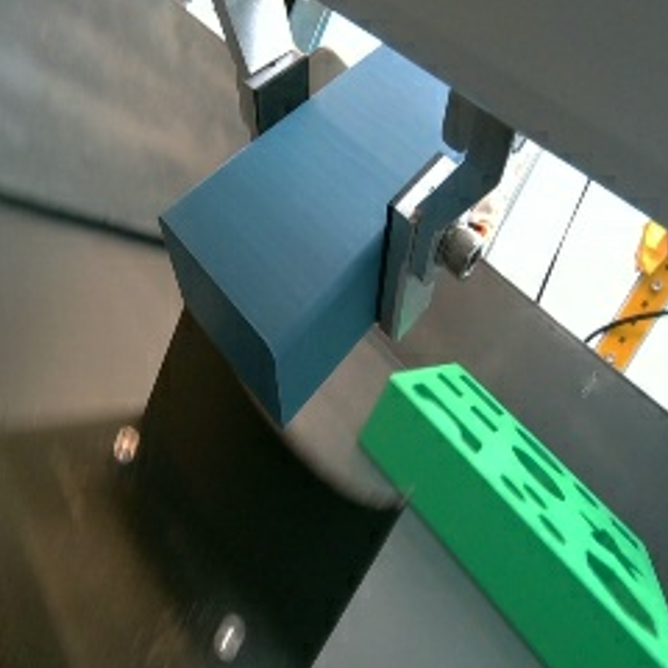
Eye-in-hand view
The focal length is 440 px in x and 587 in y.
Checking: how far is the spot at pixel (502, 410) from my camera right now? (Unit: cm) Round it.
Answer: About 50 cm.
From where this photo was taken, how far away is the spot at pixel (260, 507)? (Unit: cm) Round it.
Answer: About 17 cm.
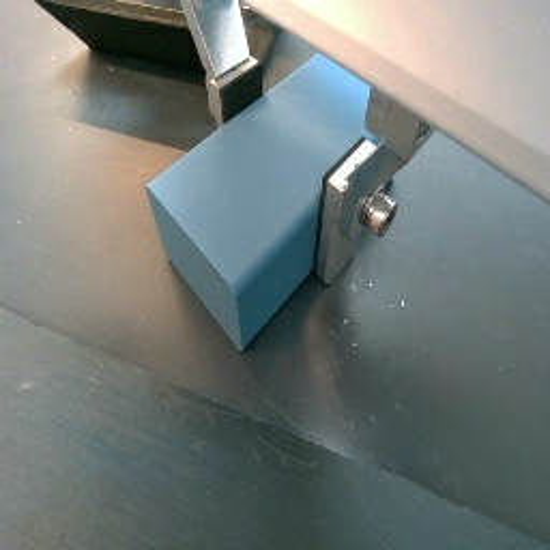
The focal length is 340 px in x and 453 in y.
Checking: how far is the spot at pixel (20, 121) from my camera right now? (Unit: cm) Round it.
Answer: About 19 cm.
From where this photo was taken, how far away is the spot at pixel (387, 239)? (Unit: cm) Round it.
Answer: About 15 cm.
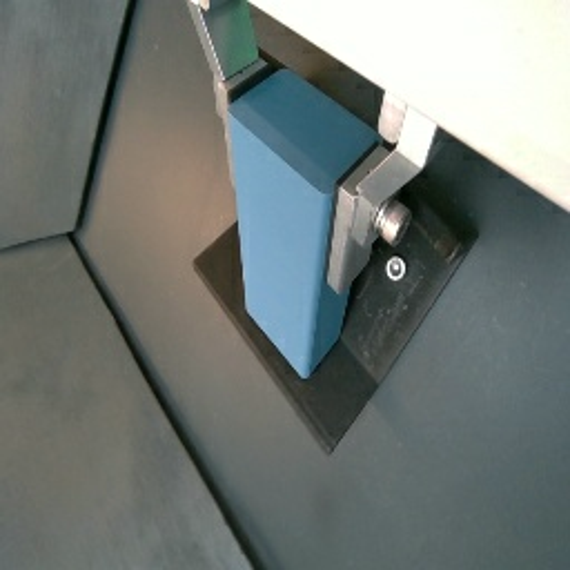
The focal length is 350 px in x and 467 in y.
Checking: how far is the spot at pixel (426, 283) from my camera right now? (Unit: cm) Round it.
Answer: About 17 cm.
From where this photo was taken, how far away is the spot at pixel (446, 194)? (Unit: cm) Round it.
Answer: About 17 cm.
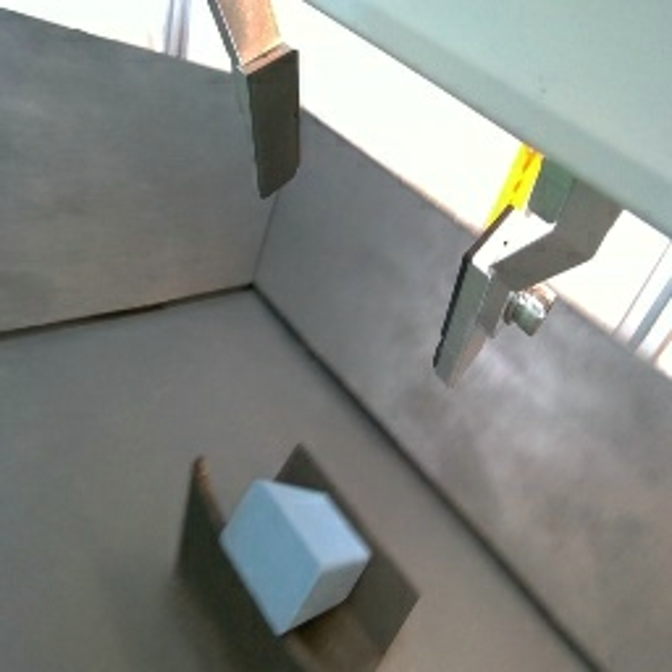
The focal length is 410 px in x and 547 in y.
Checking: how far is the spot at pixel (27, 526) from my camera right now? (Unit: cm) Round it.
Answer: About 25 cm.
From where this photo was taken, how far away is the spot at pixel (507, 421)? (Unit: cm) Round it.
Answer: About 40 cm.
